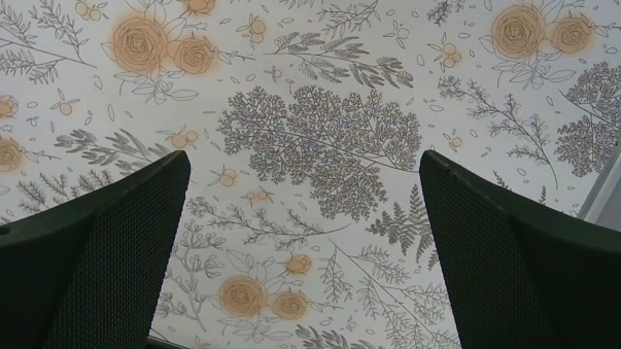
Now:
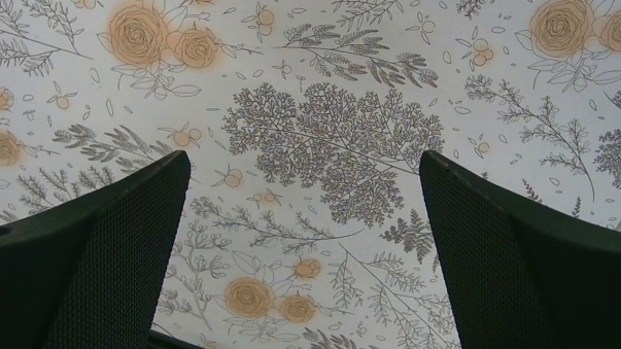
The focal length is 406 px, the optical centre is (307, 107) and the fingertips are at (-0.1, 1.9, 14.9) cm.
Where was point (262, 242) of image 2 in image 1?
[255, 239]
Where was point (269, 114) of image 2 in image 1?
[261, 115]
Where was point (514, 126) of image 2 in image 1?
[482, 121]
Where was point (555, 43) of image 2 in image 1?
[513, 46]
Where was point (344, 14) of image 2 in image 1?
[328, 23]
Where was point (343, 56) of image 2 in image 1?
[328, 60]
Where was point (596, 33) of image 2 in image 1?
[548, 37]
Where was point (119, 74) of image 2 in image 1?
[121, 81]
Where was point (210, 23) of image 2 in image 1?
[207, 32]
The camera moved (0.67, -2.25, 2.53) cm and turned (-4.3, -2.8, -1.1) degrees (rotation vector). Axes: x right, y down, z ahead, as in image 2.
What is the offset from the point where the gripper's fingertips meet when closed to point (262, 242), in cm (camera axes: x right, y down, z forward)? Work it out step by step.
Same point in image 1: (255, 239)
Lens distortion: small
Corrected for the turn = (255, 239) rotated by (4.3, 2.8, 1.1) degrees = (274, 205)
Disparity in y = 205 - 242 = -37 px
Pixels from centre = 205 - 107 = 98 px
Depth = (focal length × move down - pixels from centre × move ahead) / disparity = (406 × (-2.25) - 98 × 2.53) / (-37) = (-913.5 - 247.94) / (-37) = -1161.44 / (-37) = 31.4 cm
Right of the camera = (x - centre x) × depth / focal length = (262 - 307) × 31.4 / 406 = -3.5 cm
Down from the camera = (y - centre y) × depth / focal length = (242 - 107) × 31.4 / 406 = 10.4 cm
Offset = (right, down, depth) - fingertips = (-3.5, 10.4, 31.4) - (-0.1, 1.9, 14.9) = (-3.4, 8.5, 16.5) cm
Between the fingers? no
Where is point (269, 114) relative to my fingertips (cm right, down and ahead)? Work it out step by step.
Same point in image 1: (261, 115)
Lens distortion: small
Corrected for the turn = (261, 115) rotated by (4.3, 2.8, 1.1) degrees = (281, 84)
Disparity in y = 84 - 114 = -30 px
Pixels from centre = 84 - 107 = -23 px
Depth = (focal length × move down - pixels from centre × move ahead) / disparity = (406 × (-2.25) - (-23) × 2.53) / (-30) = (-913.5 - (-58.19)) / (-30) = -855.31 / (-30) = 28.5 cm
Right of the camera = (x - centre x) × depth / focal length = (269 - 307) × 28.5 / 406 = -2.7 cm
Down from the camera = (y - centre y) × depth / focal length = (114 - 107) × 28.5 / 406 = 0.5 cm
Offset = (right, down, depth) - fingertips = (-2.7, 0.5, 28.5) - (-0.1, 1.9, 14.9) = (-2.6, -1.4, 13.6) cm
Between the fingers? no
